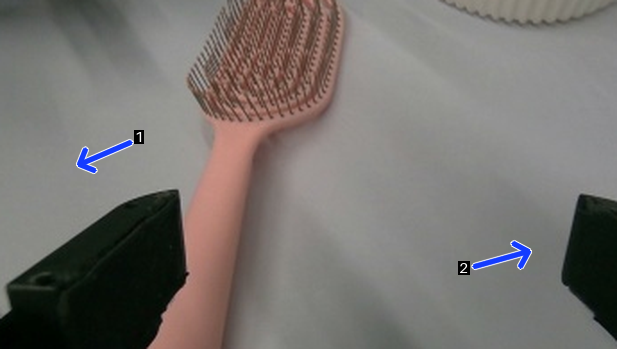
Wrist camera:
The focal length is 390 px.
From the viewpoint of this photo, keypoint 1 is 8.7in away.
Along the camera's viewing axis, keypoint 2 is 5.8in out.
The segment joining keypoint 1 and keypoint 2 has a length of 9.0in.
